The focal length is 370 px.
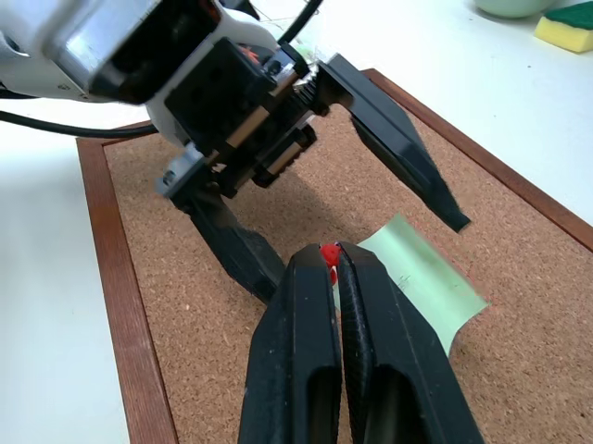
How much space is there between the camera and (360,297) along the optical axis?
2.83 inches

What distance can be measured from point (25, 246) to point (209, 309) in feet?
0.45

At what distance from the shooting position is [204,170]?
147mm

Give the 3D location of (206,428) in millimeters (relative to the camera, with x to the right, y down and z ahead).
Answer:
(-36, 88, 154)

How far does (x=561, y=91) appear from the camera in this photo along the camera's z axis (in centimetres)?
36.4

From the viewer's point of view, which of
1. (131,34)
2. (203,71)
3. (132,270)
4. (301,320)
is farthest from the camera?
(132,270)

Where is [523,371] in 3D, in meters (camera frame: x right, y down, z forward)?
(0.111, 0.071, 0.172)

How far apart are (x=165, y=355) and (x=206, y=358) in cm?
2.0

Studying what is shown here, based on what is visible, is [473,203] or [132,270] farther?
[473,203]

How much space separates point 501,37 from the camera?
0.45 metres

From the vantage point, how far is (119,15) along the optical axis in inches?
3.64

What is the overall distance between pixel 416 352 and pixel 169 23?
0.10m

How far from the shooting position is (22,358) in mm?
184

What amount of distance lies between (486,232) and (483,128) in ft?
0.44

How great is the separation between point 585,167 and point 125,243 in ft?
1.13

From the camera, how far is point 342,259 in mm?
88

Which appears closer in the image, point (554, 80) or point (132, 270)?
point (132, 270)

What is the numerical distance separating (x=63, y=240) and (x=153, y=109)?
6.13 inches

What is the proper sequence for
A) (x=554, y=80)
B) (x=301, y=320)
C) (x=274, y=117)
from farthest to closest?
(x=554, y=80) > (x=274, y=117) > (x=301, y=320)

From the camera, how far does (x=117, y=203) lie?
0.25 meters

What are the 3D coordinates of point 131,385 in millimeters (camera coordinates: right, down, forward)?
(-74, 75, 168)

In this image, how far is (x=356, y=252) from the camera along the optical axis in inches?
3.48

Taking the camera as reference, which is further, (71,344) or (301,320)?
(71,344)
